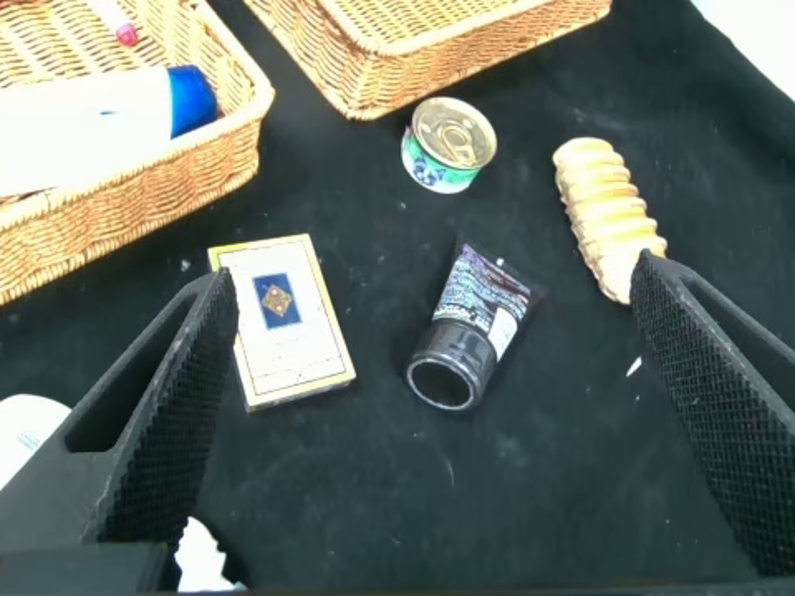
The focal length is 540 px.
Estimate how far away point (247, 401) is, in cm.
28.2
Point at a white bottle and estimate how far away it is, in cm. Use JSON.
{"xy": [24, 139], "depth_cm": 27.8}
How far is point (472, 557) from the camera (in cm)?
28.9
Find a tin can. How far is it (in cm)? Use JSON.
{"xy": [451, 138], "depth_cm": 37.9}
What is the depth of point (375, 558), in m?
0.27
